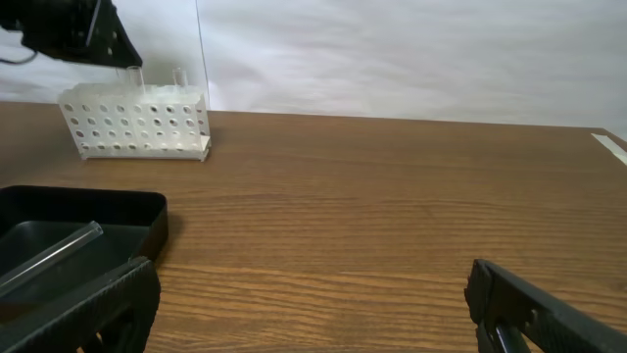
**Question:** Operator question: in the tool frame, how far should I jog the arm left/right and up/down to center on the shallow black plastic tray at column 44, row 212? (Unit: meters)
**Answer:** To line the gripper up with the shallow black plastic tray at column 44, row 212 in its own frame, it should move 0.293 meters left and 0.120 meters down.

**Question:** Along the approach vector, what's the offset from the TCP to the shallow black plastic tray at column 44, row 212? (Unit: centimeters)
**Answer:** For the fingertips to be even with the shallow black plastic tray at column 44, row 212, the arm must advance 20.7 centimeters.

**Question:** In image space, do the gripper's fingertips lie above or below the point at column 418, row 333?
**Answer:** In the picture, the gripper's fingertips are above the point at column 418, row 333.

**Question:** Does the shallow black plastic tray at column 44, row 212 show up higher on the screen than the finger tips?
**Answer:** Yes.

